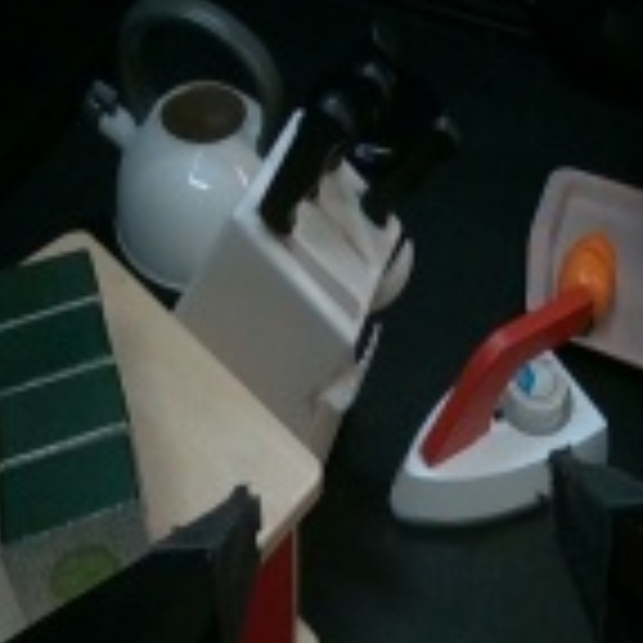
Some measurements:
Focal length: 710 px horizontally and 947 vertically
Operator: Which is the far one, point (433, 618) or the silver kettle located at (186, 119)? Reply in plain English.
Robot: Of point (433, 618) and the silver kettle located at (186, 119), the one sitting further away is the silver kettle located at (186, 119).
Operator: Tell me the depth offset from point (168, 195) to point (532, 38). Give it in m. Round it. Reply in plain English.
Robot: The difference in camera distance, point (532, 38) minus point (168, 195), is 0.25m.
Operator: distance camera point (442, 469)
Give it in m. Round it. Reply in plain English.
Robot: The depth of point (442, 469) is 0.41m.
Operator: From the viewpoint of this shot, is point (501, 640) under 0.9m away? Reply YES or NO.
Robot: YES
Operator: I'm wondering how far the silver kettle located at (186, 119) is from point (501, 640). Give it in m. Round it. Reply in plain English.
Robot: Point (501, 640) and the silver kettle located at (186, 119) sit about 0.32m from each other.
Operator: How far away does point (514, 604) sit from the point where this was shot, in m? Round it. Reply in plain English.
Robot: Point (514, 604) sits 0.39m from the camera.
